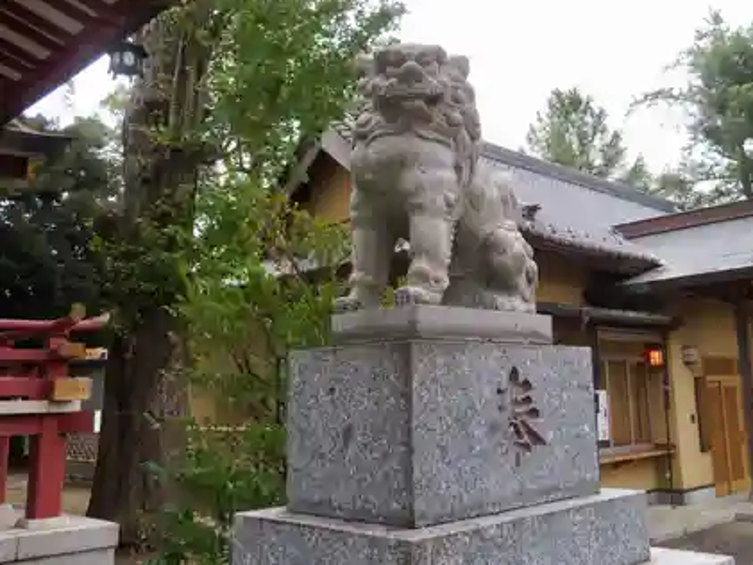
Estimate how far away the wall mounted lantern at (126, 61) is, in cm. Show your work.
Opposite edges: (109, 56), (148, 56)
True size ≈ 23.7 cm
Apparent size = 148 − 109 = 39 px
Focal length ≈ 740 px
Distance from the camera = focal length × true size / apparent size = 740 × 23.7 / 39 = 449.7 cm
